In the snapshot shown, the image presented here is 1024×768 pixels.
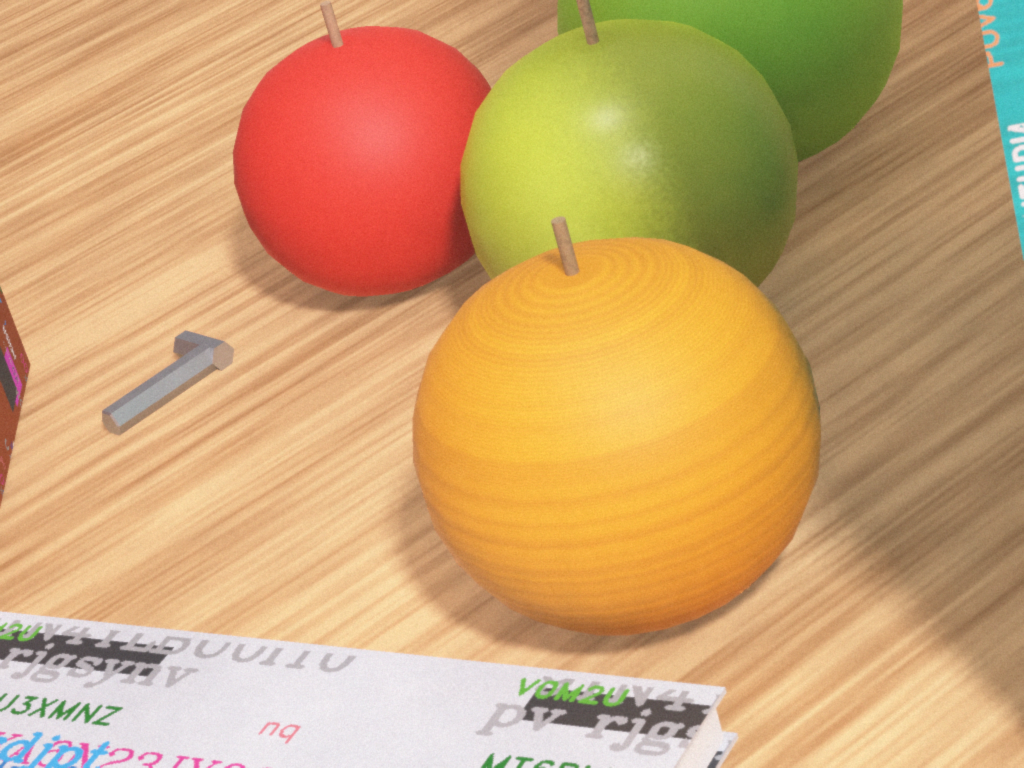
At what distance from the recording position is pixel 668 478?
18.00 inches

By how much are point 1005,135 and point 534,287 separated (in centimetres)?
12.7

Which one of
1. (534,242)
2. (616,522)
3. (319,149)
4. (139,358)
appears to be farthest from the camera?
(139,358)

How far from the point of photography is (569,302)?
0.47 metres

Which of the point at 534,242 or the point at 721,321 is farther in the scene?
the point at 534,242

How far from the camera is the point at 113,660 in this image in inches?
20.14

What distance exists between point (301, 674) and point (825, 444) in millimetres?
113

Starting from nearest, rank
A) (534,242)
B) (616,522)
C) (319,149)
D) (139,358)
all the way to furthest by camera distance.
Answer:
1. (616,522)
2. (534,242)
3. (319,149)
4. (139,358)

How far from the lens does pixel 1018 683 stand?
457mm

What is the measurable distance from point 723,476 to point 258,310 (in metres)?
0.21

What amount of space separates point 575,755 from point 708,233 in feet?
0.45

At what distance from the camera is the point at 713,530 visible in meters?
0.46

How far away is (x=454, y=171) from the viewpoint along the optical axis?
60.5 centimetres

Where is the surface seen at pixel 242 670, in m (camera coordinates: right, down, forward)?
(-0.048, 0.051, 0.498)

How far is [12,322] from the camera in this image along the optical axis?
2.105 ft

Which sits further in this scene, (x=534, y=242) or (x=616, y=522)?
(x=534, y=242)

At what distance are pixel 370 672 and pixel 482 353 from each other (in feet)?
0.20

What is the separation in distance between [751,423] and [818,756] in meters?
0.06

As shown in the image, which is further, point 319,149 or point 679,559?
point 319,149

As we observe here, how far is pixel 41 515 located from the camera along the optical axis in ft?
1.93

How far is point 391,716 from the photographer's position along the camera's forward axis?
474 mm

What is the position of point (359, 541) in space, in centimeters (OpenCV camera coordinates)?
(-3.0, 3.1, 54.7)

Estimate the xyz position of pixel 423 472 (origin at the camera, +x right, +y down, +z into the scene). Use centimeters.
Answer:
(-1.5, 1.5, 48.1)
